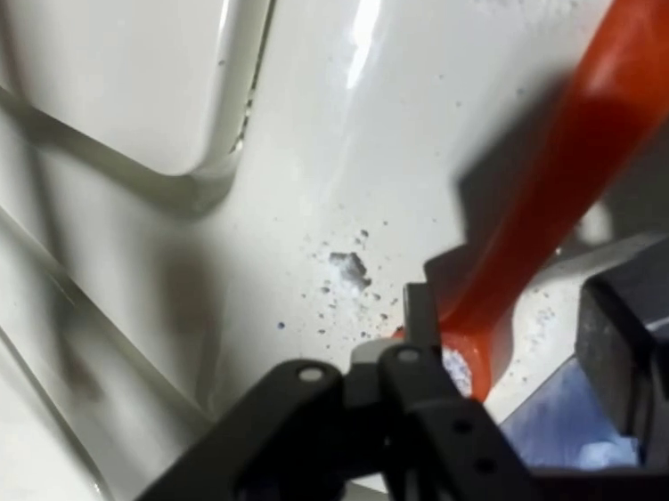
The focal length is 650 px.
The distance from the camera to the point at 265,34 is 0.160 meters.
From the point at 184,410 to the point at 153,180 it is 0.093 meters.
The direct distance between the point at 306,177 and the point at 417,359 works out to 0.063 meters.
